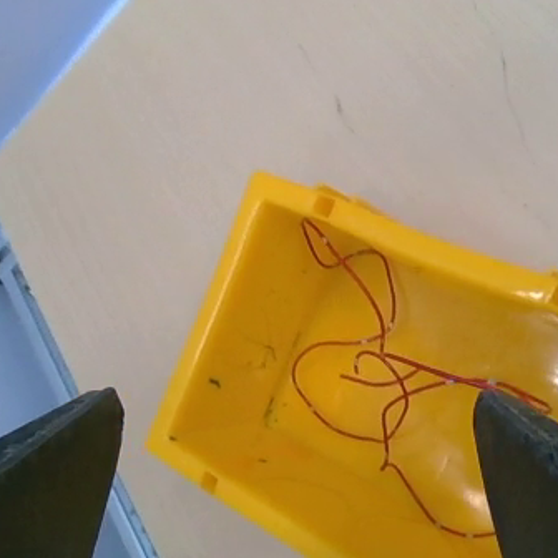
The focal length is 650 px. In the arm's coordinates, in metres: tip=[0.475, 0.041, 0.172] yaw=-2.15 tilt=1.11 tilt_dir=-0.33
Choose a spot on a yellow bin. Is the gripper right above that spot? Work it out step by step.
Yellow bin: at (326, 442)
Where the gripper would land: (466, 415)
Error right in the image ≈ -0.064 m
Error up in the image ≈ -0.011 m
Image right, in the arm's axes = (cos(yaw), sin(yaw)) = (cos(-2.15), sin(-2.15)) = (-0.547, -0.837)
Image up, in the arm's axes = (-sin(yaw), cos(yaw)) = (0.837, -0.547)
Move = error right × image right + error up × image up = -0.064 × (-0.547, -0.837) + (-0.011) × (0.837, -0.547) = (0.026, 0.060) m
Goal = tip + move = (0.475, 0.041) + (0.026, 0.060) = (0.501, 0.101) m
Length of the move = √(0.026² + 0.060²) = 0.065 m
Lined up (within 0.02 m)? 0.065 ≥ 0.02, so no
